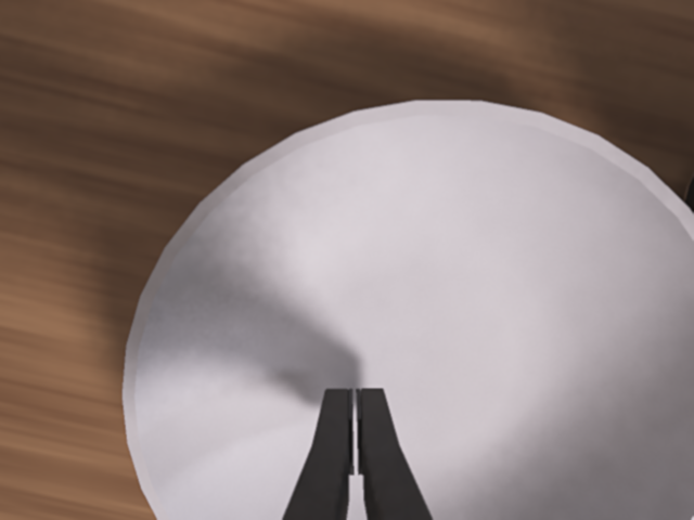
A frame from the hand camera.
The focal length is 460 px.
- Report the depth value at the spot at pixel (356, 1). [centimeters] Round it. Leave out the unit.
= 13
- Is the bowl at (435, 303) at less than 6 centimeters from the camera? Yes or no?
= no
- The spot at pixel (683, 103): more than 30 centimeters from the lens or not? Yes or no?
= no
- What is the distance between the camera and the spot at pixel (136, 81)? [centimeters] Round it. Leave out the unit.
= 13
- How far is the spot at pixel (98, 51) from where the picture was taken? [centimeters] Round it. Leave out the unit.
= 13
